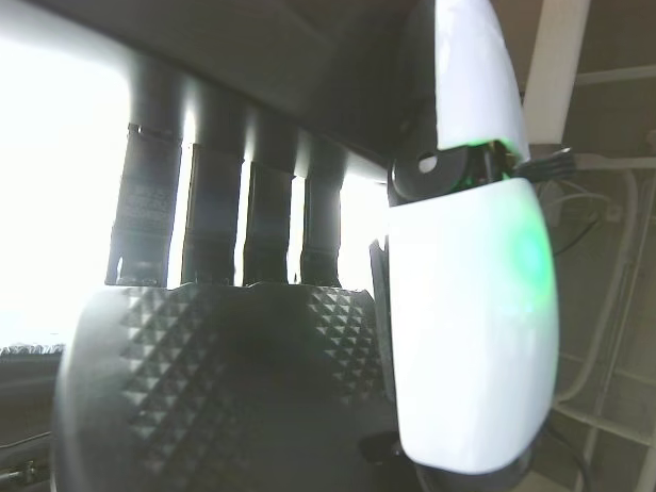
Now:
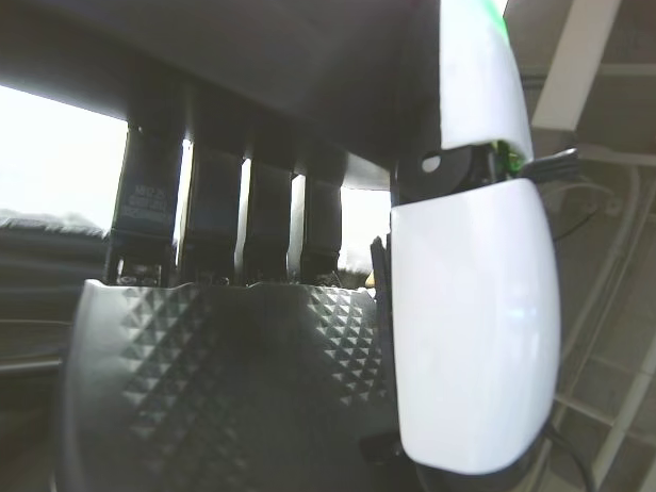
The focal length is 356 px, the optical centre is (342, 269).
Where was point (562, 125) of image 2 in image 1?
[547, 138]
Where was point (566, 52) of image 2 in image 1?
[540, 67]
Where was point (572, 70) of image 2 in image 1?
[549, 84]
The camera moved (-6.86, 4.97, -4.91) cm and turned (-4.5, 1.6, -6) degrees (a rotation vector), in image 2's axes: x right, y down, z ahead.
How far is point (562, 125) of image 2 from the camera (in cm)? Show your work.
Same point in image 1: (547, 138)
Lens distortion: small
Without the rotation = (547, 138) rotated by (4.5, -1.6, 6) degrees = (554, 130)
Shift in x = 554 - 562 = -8 px, too small to triangulate
Depth ≈ 158.7 cm
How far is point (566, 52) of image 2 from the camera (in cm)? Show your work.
Same point in image 1: (540, 67)
Lens distortion: too large to triangulate
Depth ≈ 156.6 cm
